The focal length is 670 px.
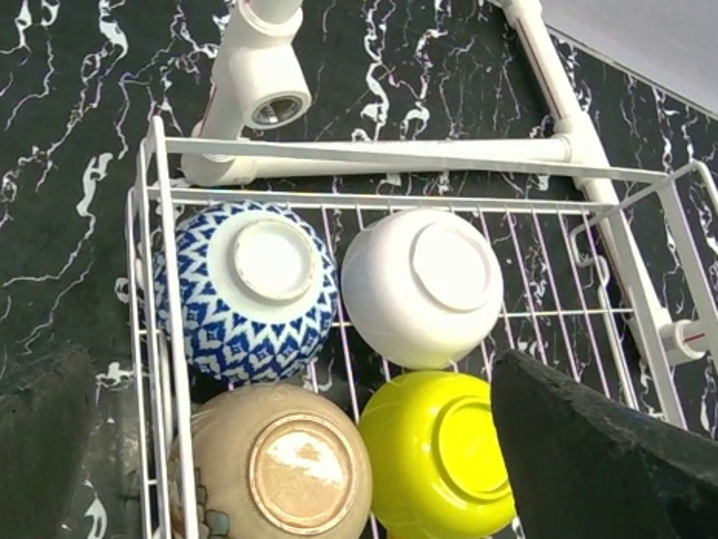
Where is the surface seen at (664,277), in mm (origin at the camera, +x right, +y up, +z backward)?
(287, -8, -655)

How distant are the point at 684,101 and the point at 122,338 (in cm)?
66.9

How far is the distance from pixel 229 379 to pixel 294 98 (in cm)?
16.1

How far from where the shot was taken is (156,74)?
0.493 meters

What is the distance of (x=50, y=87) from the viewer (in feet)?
1.483

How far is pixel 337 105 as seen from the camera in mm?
558

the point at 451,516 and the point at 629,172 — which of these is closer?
the point at 451,516

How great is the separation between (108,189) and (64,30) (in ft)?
0.432

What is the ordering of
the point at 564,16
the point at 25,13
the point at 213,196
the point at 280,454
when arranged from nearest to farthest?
1. the point at 280,454
2. the point at 213,196
3. the point at 25,13
4. the point at 564,16

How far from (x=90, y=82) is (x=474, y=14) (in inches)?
15.39

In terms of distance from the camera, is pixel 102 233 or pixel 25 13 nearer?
pixel 102 233

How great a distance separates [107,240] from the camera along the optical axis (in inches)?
16.96

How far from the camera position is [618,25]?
28.65 inches

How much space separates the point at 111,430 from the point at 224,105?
204 mm

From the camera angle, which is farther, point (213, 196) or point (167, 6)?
point (167, 6)

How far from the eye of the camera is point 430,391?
395 millimetres

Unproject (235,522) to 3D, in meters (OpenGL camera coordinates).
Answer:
(-0.058, -0.119, -0.307)

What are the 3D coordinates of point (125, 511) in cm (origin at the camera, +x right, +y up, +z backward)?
(-13.7, -14.2, -37.6)

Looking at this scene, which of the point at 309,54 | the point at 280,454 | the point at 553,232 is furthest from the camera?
the point at 553,232

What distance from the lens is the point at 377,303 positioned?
16.23 inches

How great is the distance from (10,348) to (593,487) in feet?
1.216

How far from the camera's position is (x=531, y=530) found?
0.414ft

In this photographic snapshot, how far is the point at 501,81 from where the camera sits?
2.159 ft
